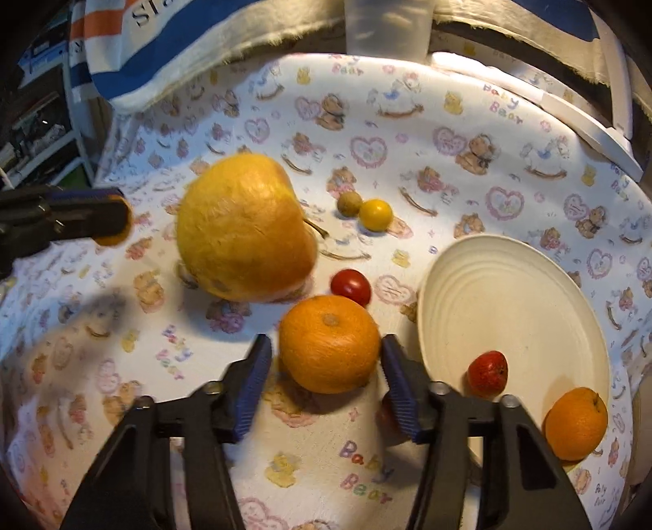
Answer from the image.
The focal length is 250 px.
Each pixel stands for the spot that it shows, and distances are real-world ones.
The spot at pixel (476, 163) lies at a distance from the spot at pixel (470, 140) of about two centimetres.
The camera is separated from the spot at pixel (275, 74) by eighteen centimetres.
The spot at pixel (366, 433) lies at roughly eleven centimetres from the camera.
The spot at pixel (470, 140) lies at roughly fifteen centimetres from the camera.
